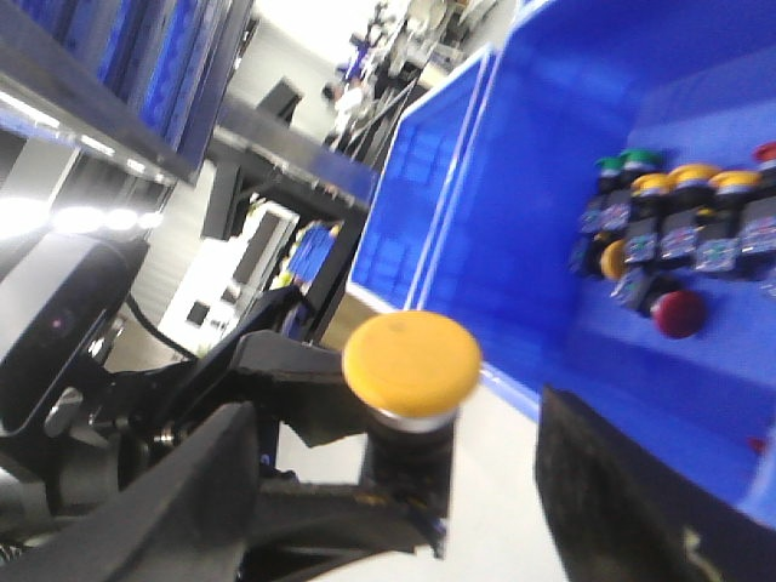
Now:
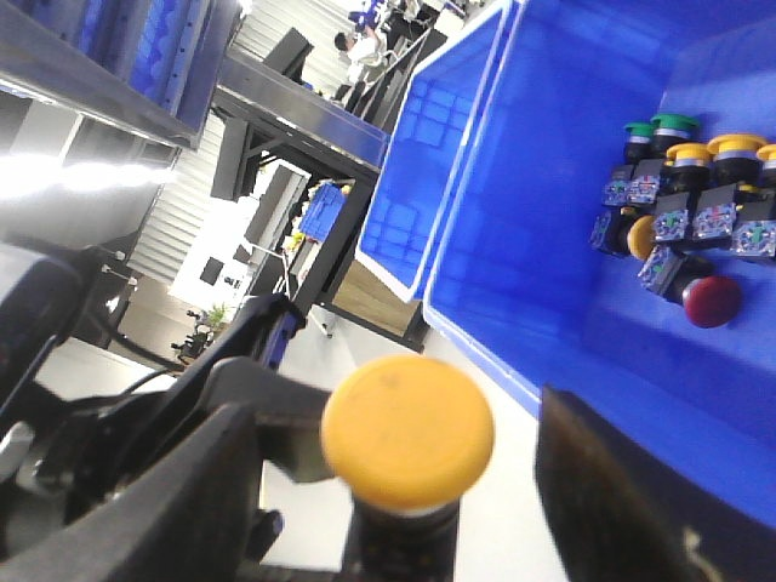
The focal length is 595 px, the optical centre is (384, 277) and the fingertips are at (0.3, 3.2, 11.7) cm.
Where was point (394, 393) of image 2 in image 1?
[401, 335]
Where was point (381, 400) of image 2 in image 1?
[391, 340]
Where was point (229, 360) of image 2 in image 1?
[254, 333]
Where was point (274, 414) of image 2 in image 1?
[296, 372]
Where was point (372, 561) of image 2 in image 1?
[384, 480]
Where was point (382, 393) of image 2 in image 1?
[391, 335]
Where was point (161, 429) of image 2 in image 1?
[196, 390]
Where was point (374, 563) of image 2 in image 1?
[385, 481]
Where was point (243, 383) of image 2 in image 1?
[267, 349]
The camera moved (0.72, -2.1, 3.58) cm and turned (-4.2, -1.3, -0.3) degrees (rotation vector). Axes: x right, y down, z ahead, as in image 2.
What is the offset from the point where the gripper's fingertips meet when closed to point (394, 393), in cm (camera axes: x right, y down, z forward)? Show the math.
Same point in image 1: (401, 335)
Lens distortion: small
Corrected for the turn = (401, 335) rotated by (4.2, 1.3, 0.3) degrees = (414, 291)
Parallax in y = 291 - 393 = -102 px
Pixels from centre = 291 - 277 = 14 px
Depth = (focal length · move down - pixels from centre · move ahead) / parallax = (595 · (-2.1) - 14 · 3.58) / (-102) = (-1249.5 - 50.12) / (-102) = -1299.62 / (-102) = 12.7 cm
Right of the camera = (x - centre x) · depth / focal length = (394 - 384) · 12.7 / 595 = 0.2 cm
Down from the camera = (y - centre y) · depth / focal length = (393 - 277) · 12.7 / 595 = 2.5 cm
Offset = (right, down, depth) - fingertips = (0.2, 2.5, 12.7) - (0.3, 3.2, 11.7) = (-0.1, -0.7, 1.0) cm
Between the fingers? maybe
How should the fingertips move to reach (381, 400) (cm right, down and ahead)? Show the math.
Same point in image 1: (391, 340)
Lens distortion: small
Corrected for the turn = (391, 340) rotated by (4.2, 1.3, 0.3) degrees = (404, 296)
Parallax in y = 296 - 400 = -104 px
Pixels from centre = 296 - 277 = 19 px
Depth = (focal length · move down - pixels from centre · move ahead) / parallax = (595 · (-2.1) - 19 · 3.58) / (-104) = (-1249.5 - 68.02) / (-104) = -1317.52 / (-104) = 12.7 cm
Right of the camera = (x - centre x) · depth / focal length = (381 - 384) · 12.7 / 595 = -0.1 cm
Down from the camera = (y - centre y) · depth / focal length = (400 - 277) · 12.7 / 595 = 2.6 cm
Offset = (right, down, depth) - fingertips = (-0.1, 2.6, 12.7) - (0.3, 3.2, 11.7) = (-0.4, -0.6, 1.0) cm
Between the fingers? maybe
